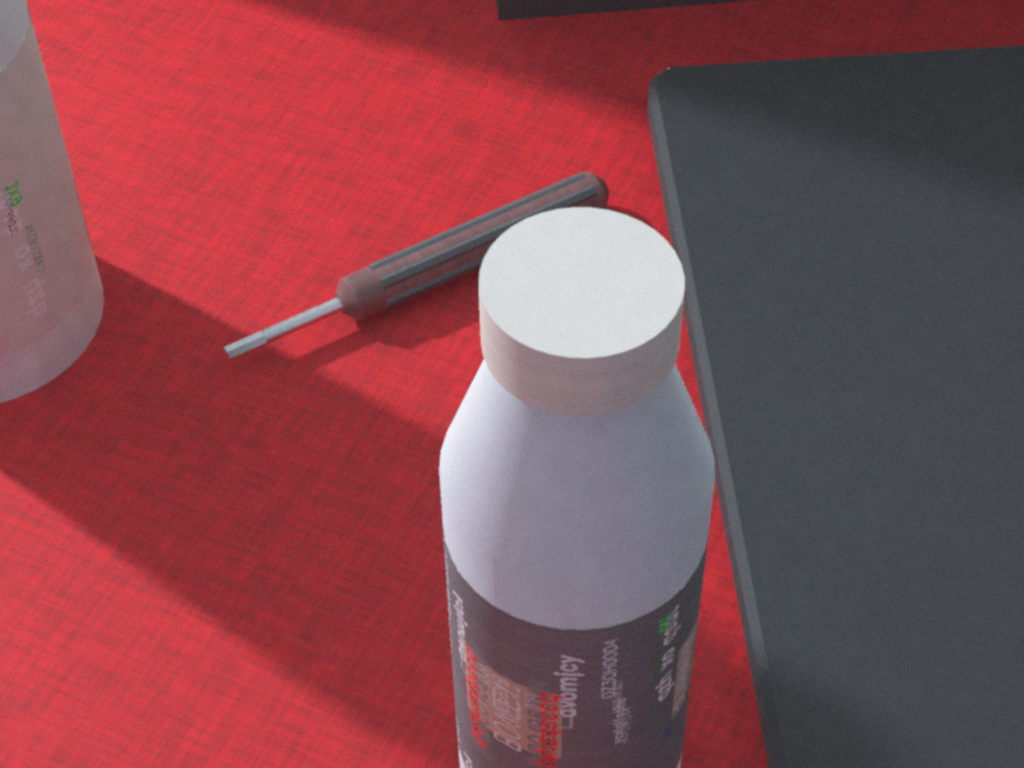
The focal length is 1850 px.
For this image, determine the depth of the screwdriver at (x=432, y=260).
Approximately 458mm.
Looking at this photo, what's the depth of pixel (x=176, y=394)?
446mm from the camera.
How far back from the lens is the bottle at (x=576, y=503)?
Approximately 282mm.
